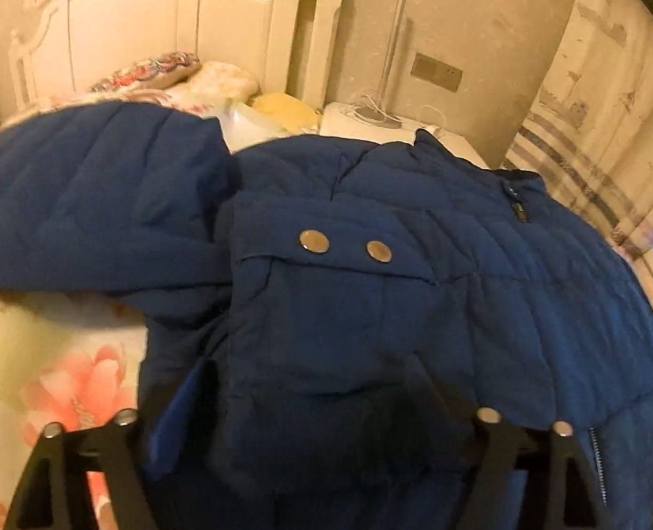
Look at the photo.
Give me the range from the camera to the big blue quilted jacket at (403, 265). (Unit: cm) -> 14.9 centimeters
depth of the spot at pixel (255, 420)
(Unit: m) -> 0.087 meters
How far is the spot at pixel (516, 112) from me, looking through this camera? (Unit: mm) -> 858 millimeters
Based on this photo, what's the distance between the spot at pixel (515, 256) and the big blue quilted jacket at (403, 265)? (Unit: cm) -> 11.0 centimeters
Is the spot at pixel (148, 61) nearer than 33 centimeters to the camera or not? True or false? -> false
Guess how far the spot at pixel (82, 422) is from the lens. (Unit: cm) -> 9.3 centimeters
